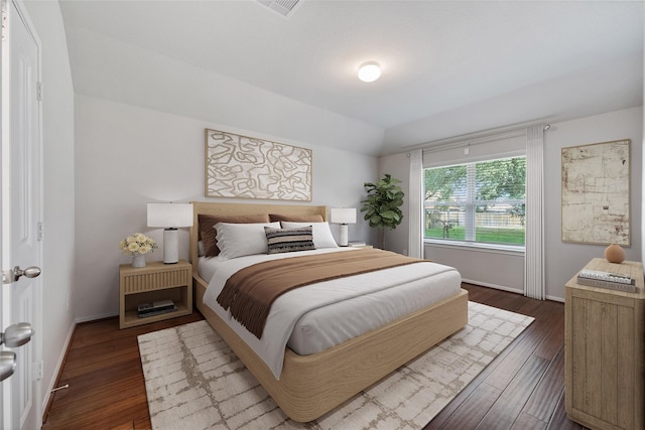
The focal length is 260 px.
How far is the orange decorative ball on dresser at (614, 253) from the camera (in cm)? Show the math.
Endpoints: (604, 253), (625, 253)
True size: about 17.4 cm
Apparent size = 625 - 604 = 21 px
Distance = focal length * true size / apparent size = 260 * 17.4 / 21 = 215.4 cm
